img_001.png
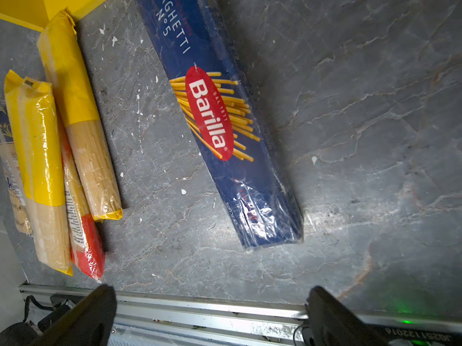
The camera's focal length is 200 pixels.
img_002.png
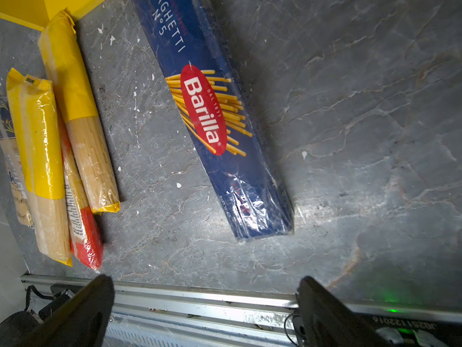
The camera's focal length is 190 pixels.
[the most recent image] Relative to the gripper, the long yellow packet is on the left.
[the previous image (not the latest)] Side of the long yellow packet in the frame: left.
